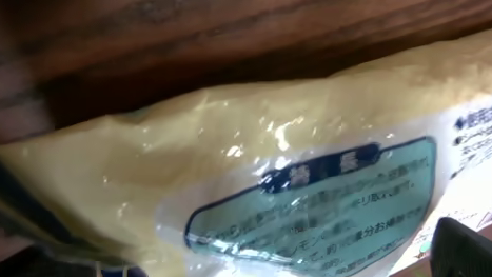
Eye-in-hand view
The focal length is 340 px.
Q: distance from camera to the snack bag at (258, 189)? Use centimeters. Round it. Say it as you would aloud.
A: seven centimetres
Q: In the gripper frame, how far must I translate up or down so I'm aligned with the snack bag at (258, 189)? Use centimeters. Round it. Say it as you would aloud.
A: up three centimetres
